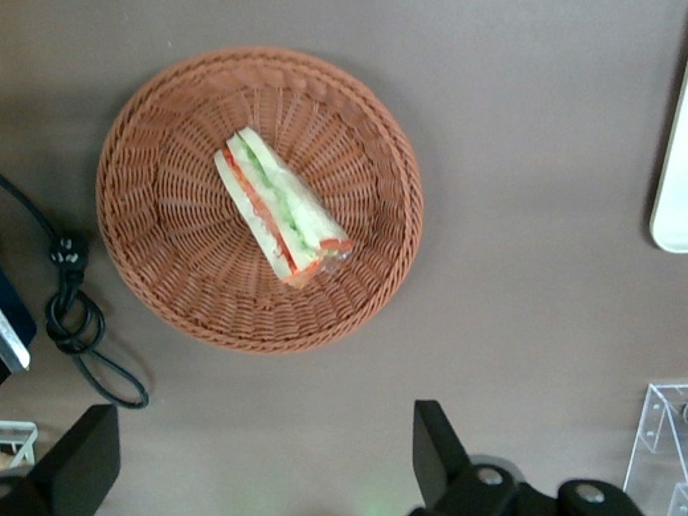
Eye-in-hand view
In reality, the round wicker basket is 0.29m wide.
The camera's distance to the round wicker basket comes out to 0.51m.
